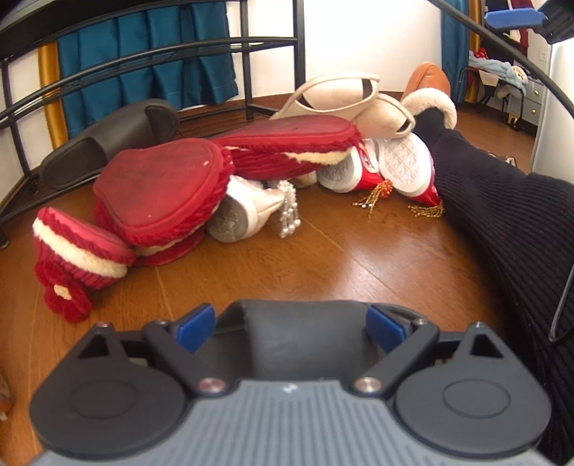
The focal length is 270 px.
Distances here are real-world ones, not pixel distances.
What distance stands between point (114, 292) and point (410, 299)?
317 millimetres

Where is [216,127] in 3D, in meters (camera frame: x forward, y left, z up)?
(0.721, 0.213, 0.343)

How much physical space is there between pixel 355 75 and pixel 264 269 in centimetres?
25.9

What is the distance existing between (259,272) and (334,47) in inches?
45.10

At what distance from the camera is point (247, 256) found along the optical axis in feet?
0.976

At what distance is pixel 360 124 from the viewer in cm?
35.9

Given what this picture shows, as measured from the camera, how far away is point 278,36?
78.9 cm

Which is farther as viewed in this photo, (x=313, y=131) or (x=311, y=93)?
(x=311, y=93)

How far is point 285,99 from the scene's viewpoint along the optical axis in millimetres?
947

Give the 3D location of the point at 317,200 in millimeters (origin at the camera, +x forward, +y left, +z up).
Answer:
(390, -42, 63)

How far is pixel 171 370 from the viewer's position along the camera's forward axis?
2.64 inches

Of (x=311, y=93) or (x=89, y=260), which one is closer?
(x=89, y=260)

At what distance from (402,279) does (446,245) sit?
0.101m

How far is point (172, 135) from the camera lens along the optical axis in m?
0.431

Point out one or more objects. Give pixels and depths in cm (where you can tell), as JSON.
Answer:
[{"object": "red slipper", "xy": [161, 186], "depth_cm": 21.5}, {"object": "dark grey slipper", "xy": [298, 341]}, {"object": "white baby shoe", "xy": [240, 215], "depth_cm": 25.0}, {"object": "wood floor", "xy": [323, 258], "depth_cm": 29.2}, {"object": "small red knit bootie", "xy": [77, 251], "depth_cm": 17.3}, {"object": "black knit stocking", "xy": [502, 215]}]

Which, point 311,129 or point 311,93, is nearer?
point 311,129

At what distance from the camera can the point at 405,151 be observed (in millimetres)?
361

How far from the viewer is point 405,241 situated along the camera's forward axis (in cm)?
31.1
